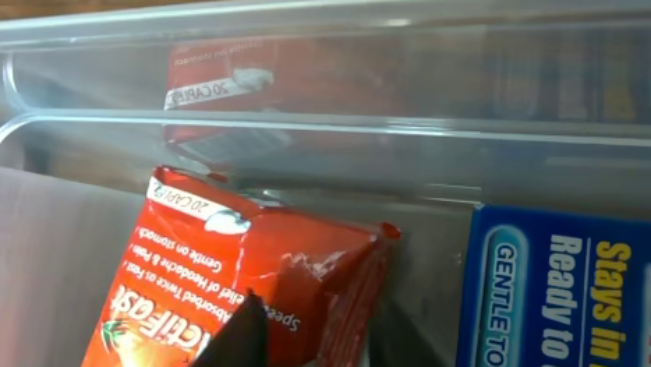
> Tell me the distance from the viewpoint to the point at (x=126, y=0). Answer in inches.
~7.7 in
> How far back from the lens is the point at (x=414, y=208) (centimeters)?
~13.5 cm
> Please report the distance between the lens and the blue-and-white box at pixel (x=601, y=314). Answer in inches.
~3.5 in
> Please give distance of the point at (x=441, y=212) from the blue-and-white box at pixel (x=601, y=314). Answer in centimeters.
~5.0 cm
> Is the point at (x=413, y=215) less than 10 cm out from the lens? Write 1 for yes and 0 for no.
0
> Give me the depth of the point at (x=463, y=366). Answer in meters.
~0.096 m
